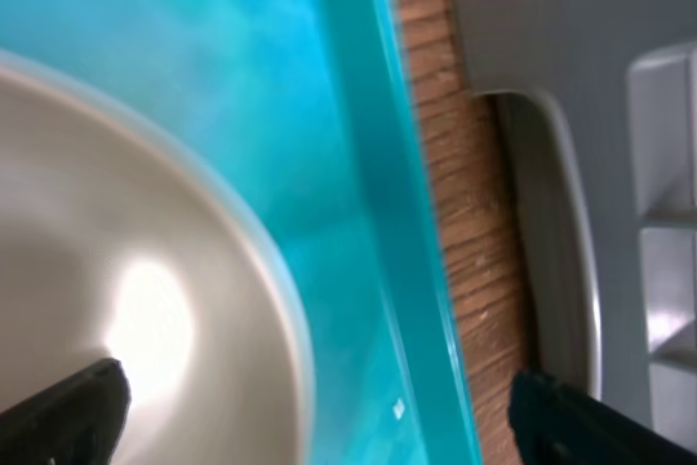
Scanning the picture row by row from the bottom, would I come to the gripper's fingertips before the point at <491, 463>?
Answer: no
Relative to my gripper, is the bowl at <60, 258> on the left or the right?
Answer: left
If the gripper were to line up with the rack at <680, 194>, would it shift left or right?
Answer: right
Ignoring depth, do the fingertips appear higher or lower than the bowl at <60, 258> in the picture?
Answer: lower
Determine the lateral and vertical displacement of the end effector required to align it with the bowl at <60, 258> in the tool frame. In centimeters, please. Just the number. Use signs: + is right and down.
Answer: [-6.2, -2.2]
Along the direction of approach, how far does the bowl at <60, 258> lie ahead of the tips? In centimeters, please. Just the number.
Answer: 1.7
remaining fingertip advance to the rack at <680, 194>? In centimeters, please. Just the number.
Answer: 4.8
